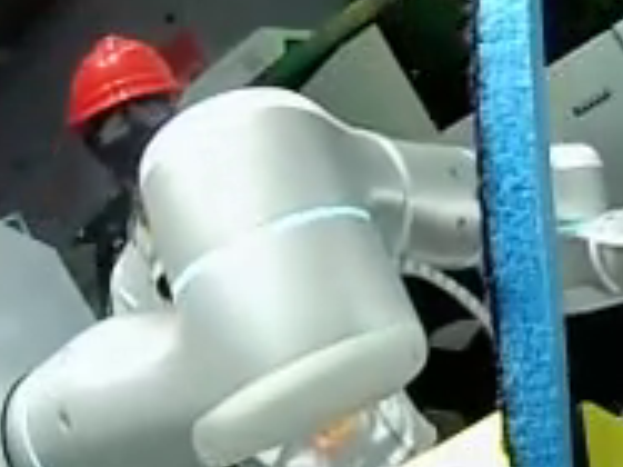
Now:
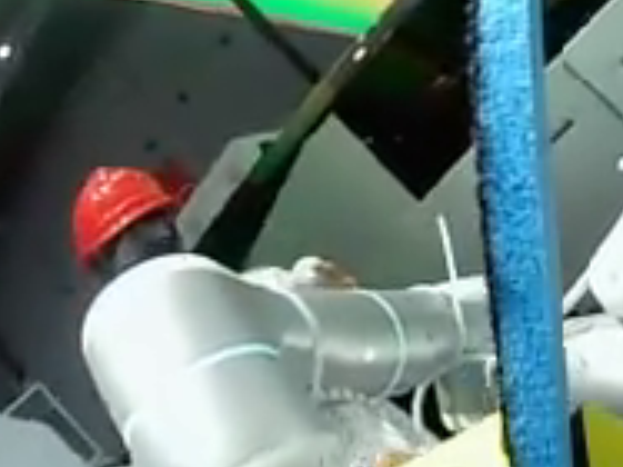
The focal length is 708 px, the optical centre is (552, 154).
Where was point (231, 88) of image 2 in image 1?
out of view
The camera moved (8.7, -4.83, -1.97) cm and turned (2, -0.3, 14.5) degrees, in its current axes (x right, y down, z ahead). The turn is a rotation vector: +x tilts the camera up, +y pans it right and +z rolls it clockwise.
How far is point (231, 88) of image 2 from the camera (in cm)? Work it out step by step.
In image 1: out of view, so can't triangulate
Estimated depth ≈ 650.3 cm
